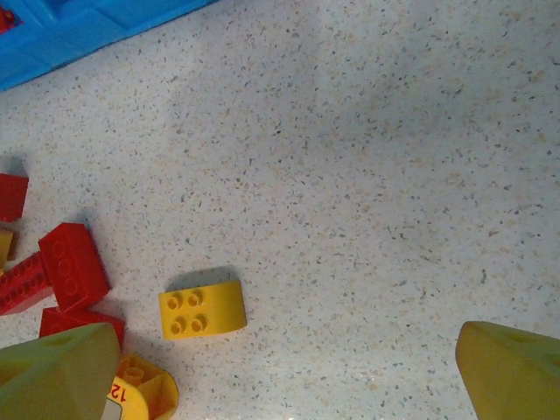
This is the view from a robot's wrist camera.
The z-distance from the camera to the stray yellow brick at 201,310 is 22 cm.
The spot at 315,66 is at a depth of 23 cm.
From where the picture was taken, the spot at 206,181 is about 25 cm away.
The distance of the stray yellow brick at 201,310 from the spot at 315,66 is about 18 cm.
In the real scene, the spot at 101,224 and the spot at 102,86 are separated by 12 cm, point to point.
